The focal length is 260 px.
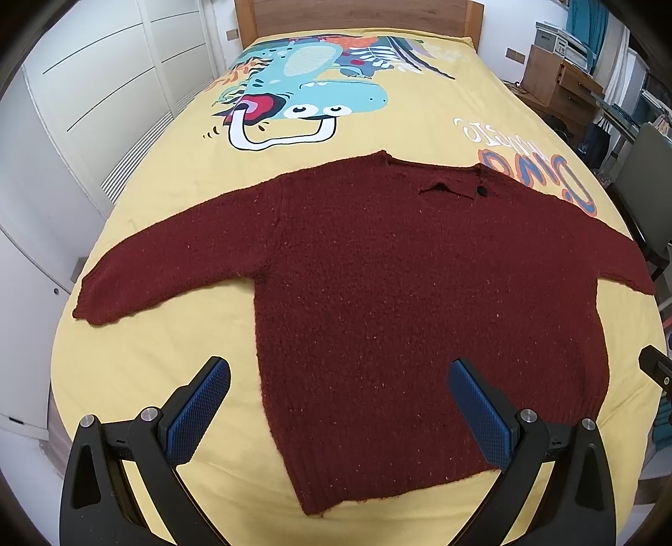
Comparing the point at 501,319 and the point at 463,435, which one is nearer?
the point at 463,435

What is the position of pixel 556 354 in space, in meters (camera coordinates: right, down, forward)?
(0.273, 0.088, 0.238)

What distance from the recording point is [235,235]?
326mm

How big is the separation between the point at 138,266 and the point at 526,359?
1.826 ft

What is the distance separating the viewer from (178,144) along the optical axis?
0.518 m

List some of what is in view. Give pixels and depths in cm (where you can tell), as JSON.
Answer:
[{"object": "wooden headboard", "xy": [357, 16]}, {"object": "dark red knitted sweater", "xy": [399, 294], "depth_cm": 28.2}, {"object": "yellow bed cover", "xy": [167, 189], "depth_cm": 41.8}]

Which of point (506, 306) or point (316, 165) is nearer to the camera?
point (506, 306)

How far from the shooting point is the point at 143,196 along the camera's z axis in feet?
1.392

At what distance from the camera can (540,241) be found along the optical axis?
0.311 metres

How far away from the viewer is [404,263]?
29.9cm

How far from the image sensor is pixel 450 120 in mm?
515

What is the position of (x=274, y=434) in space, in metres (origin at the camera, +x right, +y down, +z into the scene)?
(-0.066, 0.150, 0.224)

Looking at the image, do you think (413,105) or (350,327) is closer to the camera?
(350,327)

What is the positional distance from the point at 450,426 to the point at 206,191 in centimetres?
49.6

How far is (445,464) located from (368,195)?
1.119 ft

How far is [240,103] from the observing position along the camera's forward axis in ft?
1.868

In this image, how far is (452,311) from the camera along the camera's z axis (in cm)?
27.0

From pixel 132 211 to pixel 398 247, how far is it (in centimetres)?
52.9
